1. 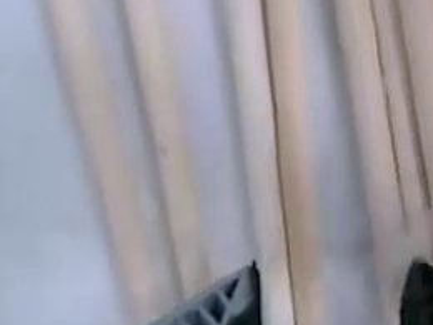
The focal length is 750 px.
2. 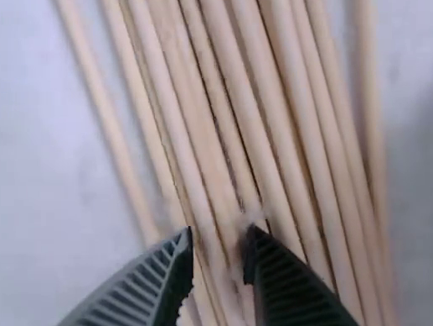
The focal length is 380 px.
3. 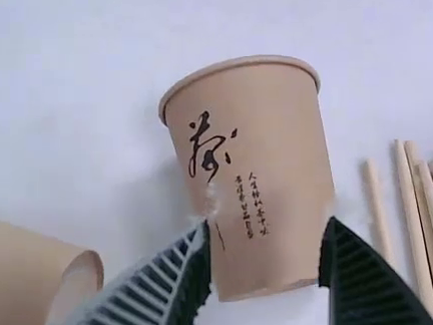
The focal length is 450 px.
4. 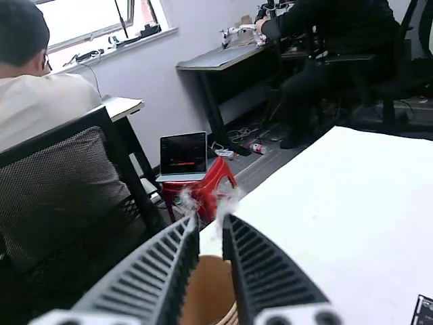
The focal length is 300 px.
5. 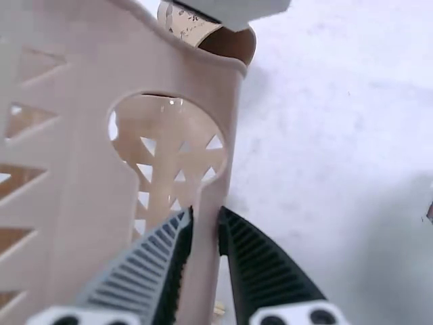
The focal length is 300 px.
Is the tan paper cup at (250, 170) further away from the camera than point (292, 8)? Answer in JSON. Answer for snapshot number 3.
{"answer": false}
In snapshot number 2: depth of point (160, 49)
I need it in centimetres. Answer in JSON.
{"answer_cm": 12.6}
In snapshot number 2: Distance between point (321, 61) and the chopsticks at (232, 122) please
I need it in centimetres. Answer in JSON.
{"answer_cm": 3.5}
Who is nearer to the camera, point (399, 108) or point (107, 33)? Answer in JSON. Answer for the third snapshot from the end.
{"answer": "point (399, 108)"}
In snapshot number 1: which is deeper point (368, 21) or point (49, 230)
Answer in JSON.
{"answer": "point (49, 230)"}
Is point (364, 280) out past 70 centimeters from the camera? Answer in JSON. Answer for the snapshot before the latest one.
{"answer": false}
